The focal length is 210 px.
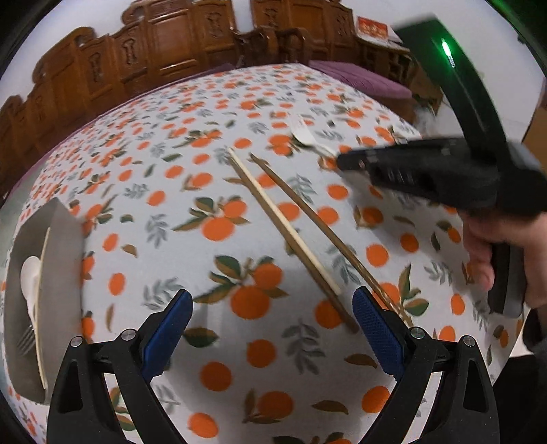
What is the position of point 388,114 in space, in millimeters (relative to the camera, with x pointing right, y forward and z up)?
(216, 304, 220)

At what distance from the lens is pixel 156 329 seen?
73 millimetres

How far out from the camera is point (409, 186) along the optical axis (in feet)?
0.326

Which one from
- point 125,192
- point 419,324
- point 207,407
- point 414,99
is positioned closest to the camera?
point 207,407

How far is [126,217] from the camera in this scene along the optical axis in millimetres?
181

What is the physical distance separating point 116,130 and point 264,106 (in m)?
0.312

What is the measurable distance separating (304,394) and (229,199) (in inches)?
6.62

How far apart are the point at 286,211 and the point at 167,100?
1.363 ft

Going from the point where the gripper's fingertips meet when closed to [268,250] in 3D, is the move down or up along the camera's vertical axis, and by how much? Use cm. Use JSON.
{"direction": "up", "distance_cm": 2.1}

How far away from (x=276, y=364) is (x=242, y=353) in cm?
2.3

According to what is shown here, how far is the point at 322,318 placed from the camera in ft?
0.428

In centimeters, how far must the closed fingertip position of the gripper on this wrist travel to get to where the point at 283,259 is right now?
3.0

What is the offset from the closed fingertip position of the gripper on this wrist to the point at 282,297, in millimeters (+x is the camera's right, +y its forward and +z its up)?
(7, 9, -10)

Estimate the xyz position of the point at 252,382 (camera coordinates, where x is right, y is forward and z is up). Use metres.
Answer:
(-0.013, 0.108, -0.095)

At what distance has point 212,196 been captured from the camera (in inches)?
7.49

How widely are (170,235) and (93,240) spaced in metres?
0.105

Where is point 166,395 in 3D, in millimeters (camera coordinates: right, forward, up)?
(-73, 98, -112)

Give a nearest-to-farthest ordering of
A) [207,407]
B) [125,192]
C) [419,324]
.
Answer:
[207,407]
[419,324]
[125,192]

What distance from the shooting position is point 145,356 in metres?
0.059

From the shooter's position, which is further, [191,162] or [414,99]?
[414,99]

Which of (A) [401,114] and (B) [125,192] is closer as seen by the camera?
(B) [125,192]

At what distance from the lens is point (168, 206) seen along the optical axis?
7.30 inches

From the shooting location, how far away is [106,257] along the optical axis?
0.510 ft

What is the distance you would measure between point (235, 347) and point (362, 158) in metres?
0.171

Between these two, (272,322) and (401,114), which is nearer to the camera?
(272,322)

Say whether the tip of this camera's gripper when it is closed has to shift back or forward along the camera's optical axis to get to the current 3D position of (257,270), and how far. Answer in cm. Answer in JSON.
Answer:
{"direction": "forward", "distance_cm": 2.0}

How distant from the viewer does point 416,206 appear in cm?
18.3
